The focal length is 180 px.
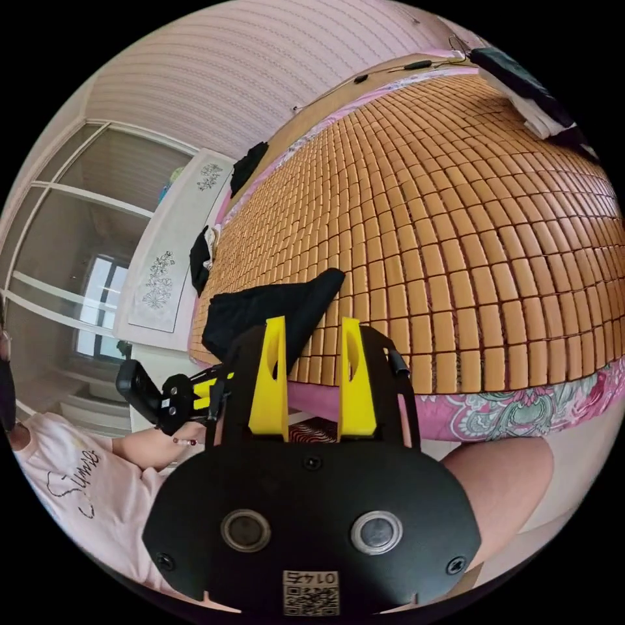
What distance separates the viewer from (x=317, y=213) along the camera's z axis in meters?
0.362

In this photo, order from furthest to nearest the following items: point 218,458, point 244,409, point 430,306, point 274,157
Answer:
point 274,157 > point 430,306 > point 244,409 > point 218,458

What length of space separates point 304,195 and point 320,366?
434mm

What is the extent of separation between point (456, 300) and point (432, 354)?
0.060 meters

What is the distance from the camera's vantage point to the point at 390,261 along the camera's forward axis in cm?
21.5

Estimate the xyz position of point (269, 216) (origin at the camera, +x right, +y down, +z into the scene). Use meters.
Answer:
(-0.149, -0.339, 0.540)

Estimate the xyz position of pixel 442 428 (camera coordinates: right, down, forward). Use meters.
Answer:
(0.137, 0.117, 0.144)

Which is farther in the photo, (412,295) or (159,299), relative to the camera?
(159,299)

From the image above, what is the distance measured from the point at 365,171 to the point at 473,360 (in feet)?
1.219

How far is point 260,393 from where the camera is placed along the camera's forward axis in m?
0.070

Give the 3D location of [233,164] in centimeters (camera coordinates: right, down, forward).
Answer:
(-81.3, -155.4, 133.9)

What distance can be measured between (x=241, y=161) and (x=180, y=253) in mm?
950

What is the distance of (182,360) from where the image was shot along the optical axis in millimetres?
1196

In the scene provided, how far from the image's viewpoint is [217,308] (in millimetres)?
559

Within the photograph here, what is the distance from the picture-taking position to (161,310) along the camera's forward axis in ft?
3.341

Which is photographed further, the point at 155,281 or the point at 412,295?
the point at 155,281

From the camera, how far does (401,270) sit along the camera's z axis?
0.203 m

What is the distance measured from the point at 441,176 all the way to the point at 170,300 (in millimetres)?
1497

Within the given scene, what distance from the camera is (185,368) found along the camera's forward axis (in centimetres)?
121.1

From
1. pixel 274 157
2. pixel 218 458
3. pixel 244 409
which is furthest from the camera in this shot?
pixel 274 157

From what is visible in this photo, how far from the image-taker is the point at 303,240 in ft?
1.202

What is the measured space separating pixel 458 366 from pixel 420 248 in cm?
14.0

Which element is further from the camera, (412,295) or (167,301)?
(167,301)
